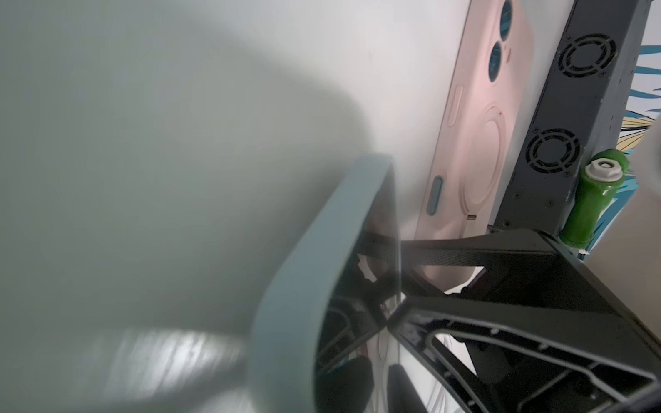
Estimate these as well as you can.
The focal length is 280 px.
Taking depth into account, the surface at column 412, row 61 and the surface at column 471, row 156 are 6.5cm apart.
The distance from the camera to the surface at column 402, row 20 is 9.1cm.
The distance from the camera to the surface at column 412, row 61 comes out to 10.2cm.
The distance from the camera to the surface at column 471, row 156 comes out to 14.3cm.
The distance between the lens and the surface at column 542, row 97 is 23.4cm.
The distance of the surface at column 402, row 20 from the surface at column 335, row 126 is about 4.3cm.
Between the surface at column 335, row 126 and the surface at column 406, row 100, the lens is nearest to the surface at column 335, row 126.
